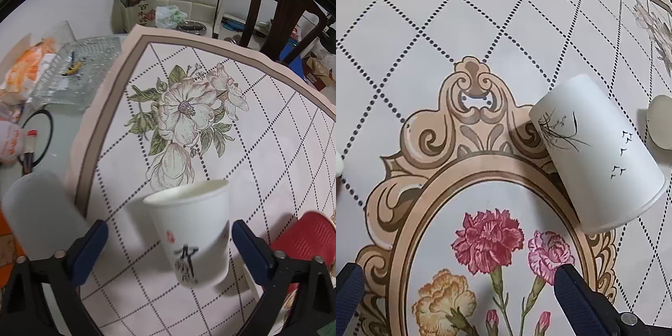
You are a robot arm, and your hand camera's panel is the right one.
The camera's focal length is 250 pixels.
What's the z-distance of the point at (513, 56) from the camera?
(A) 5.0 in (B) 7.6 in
B
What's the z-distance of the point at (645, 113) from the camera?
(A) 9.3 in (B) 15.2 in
A
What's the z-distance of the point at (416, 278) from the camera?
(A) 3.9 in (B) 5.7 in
B
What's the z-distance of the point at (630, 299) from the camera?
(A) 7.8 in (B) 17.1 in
A
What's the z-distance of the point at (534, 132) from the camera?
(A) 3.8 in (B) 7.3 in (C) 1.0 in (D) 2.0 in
B
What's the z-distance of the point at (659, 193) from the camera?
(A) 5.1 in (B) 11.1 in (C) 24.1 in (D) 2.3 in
A
